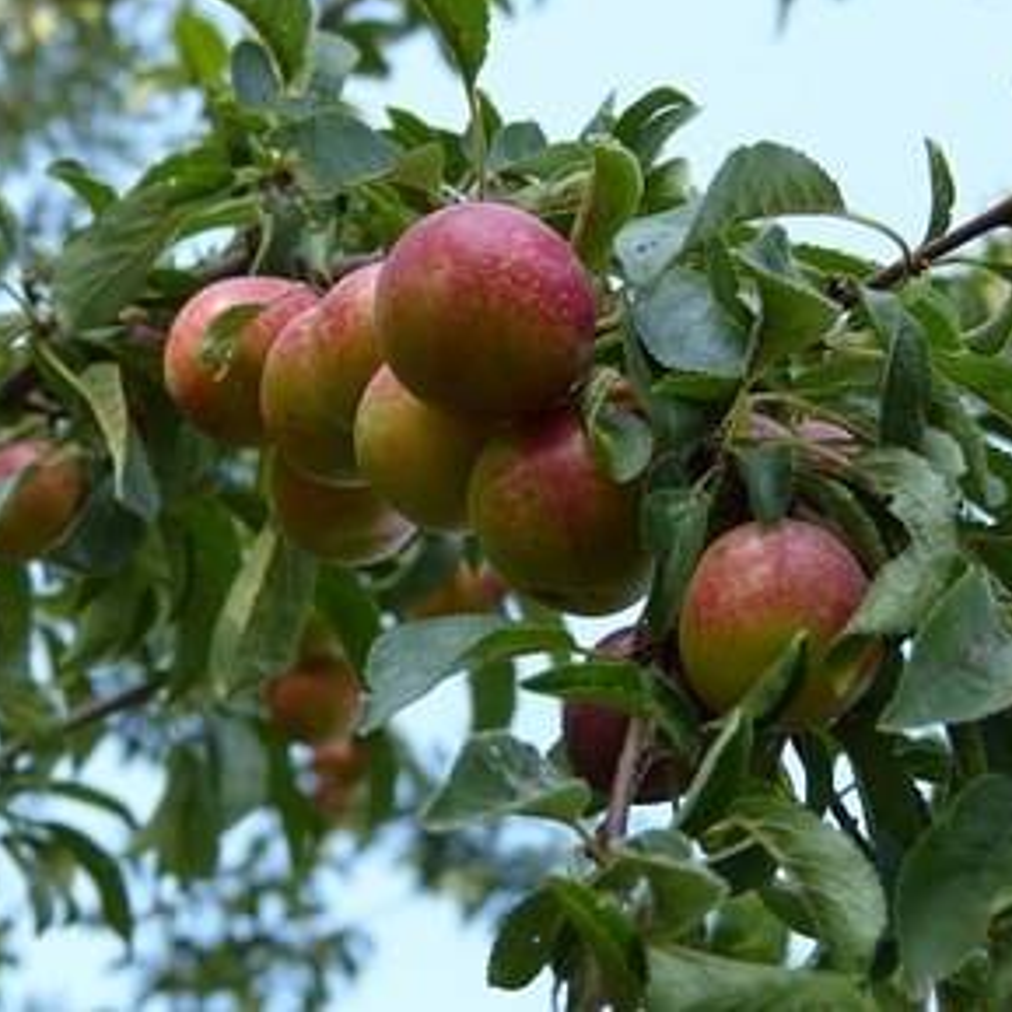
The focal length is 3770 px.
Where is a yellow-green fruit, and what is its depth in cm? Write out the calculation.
Location: (418, 453)
Opposite edges: (372, 376), (463, 527)
Size in the image = √((463 − 372)² + (527 − 376)²) = 176 px
Real size ≈ 3.4 cm
Depth = focal length × real size ÷ size in the image = 3770 × 3.4 ÷ 176 = 72.8 cm
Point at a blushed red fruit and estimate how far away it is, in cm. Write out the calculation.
Location: (484, 313)
Opposite edges: (393, 250), (579, 376)
Size in the image = √((579 − 393)² + (376 − 250)²) = 225 px
Real size ≈ 4.2 cm
Depth = focal length × real size ÷ size in the image = 3770 × 4.2 ÷ 225 = 70.4 cm
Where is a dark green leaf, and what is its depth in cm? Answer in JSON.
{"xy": [971, 873], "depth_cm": 63.9}
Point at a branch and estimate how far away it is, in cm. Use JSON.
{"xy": [1006, 211], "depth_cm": 70.4}
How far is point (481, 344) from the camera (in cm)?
70.1
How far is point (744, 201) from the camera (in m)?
0.71
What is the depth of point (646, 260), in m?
0.71
